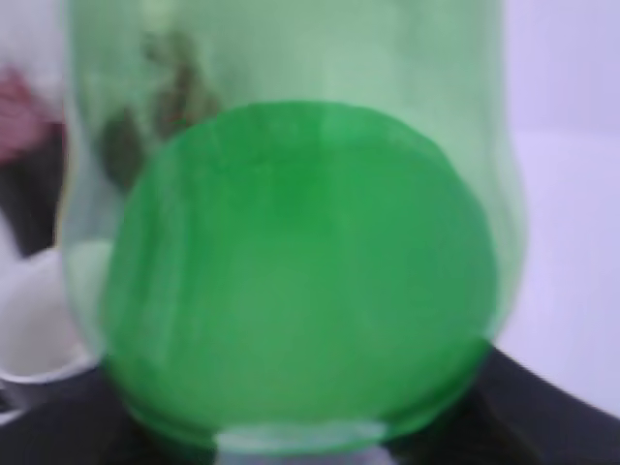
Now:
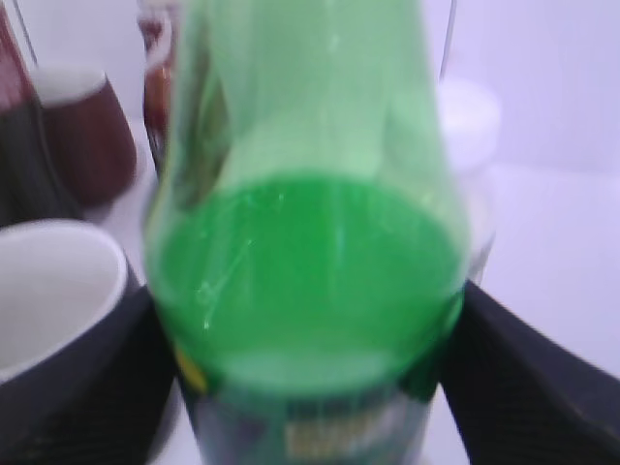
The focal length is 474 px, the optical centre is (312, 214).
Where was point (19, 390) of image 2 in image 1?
on the gripper
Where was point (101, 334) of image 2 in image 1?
on the gripper
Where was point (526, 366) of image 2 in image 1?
on the gripper
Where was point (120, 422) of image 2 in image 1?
on the gripper
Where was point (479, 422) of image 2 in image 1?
on the gripper
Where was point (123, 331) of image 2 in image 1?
on the gripper
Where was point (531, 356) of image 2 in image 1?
on the gripper
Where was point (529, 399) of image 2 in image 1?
on the gripper
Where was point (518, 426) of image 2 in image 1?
on the gripper
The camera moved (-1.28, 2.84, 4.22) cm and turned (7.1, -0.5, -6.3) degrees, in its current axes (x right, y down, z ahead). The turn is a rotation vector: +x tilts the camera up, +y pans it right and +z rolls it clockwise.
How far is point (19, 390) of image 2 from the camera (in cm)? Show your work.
Same point in image 1: it moves with the camera, so can't triangulate
Estimated depth ≈ 7.3 cm
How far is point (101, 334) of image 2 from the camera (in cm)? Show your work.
Same point in image 1: it moves with the camera, so can't triangulate
Estimated depth ≈ 9.1 cm
